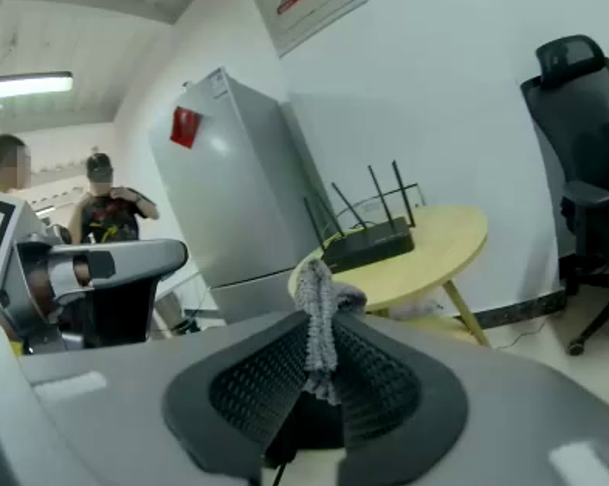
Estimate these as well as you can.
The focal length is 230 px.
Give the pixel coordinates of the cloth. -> (323, 302)
